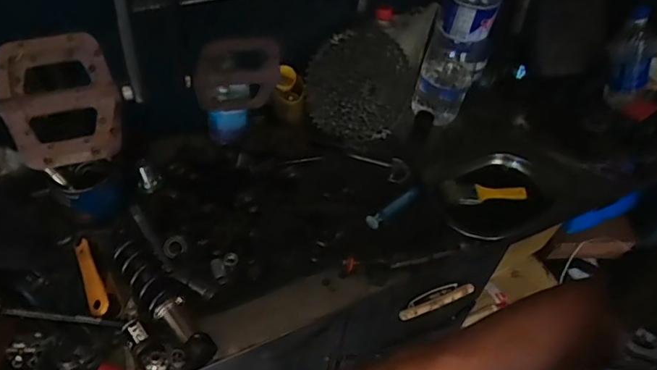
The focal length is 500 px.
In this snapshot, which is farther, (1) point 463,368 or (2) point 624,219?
(2) point 624,219

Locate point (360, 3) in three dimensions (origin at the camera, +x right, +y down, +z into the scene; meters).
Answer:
(0.053, -0.303, 0.854)

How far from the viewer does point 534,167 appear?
88.1 cm

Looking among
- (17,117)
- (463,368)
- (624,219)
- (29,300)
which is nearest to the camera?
(17,117)

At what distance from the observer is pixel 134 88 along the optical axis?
431mm

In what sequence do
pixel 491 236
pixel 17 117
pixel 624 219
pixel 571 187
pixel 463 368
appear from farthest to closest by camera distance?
pixel 624 219, pixel 571 187, pixel 491 236, pixel 463 368, pixel 17 117

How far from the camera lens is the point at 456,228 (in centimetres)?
76.1

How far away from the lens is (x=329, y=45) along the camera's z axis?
33.80 inches

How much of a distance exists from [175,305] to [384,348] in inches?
16.99

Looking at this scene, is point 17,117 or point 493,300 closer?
point 17,117

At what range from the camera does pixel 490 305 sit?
115.3 centimetres

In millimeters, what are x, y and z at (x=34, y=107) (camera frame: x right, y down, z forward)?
(-255, -67, 419)

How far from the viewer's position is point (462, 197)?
825 mm

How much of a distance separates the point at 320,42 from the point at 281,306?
0.450 m

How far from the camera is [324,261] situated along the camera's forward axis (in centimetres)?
71.9

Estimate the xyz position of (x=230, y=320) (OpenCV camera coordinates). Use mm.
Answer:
(-131, 181, 648)

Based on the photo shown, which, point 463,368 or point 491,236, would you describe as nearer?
point 463,368

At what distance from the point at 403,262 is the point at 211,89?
36.2cm

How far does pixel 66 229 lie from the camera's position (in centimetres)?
71.4

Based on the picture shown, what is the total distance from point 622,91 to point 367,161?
472mm

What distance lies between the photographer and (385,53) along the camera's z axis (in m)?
0.890

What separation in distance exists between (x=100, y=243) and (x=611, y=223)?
107.1 centimetres

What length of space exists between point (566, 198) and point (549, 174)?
0.213 feet
